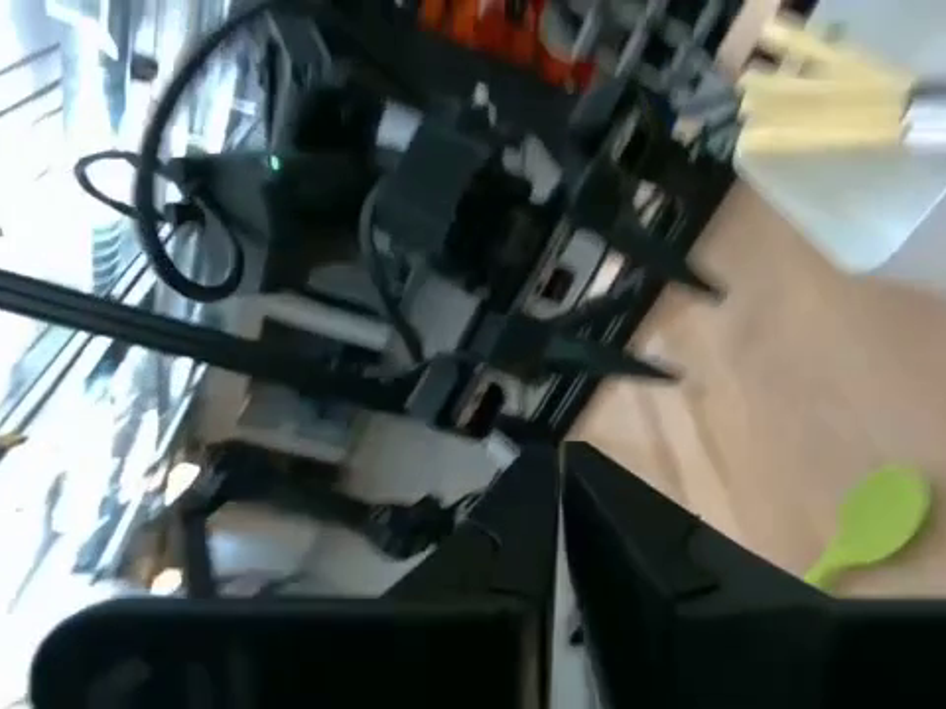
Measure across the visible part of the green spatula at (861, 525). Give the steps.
True span: about 3.7 cm
Endpoints: (842, 502), (888, 557)
Span in pixels = sqrt((888 - 842)^2 + (557 - 502)^2) = 72 px
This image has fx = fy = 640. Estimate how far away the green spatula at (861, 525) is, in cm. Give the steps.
Depth = focal length * true span / span in pixels = 640 * 3.7 / 72 = 32.9 cm
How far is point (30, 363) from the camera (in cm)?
368.6
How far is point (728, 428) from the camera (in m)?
0.507
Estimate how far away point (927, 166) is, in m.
0.365
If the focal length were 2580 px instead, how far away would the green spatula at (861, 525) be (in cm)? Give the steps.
Depth = focal length * true span / span in pixels = 2580 * 3.7 / 72 = 132.6 cm
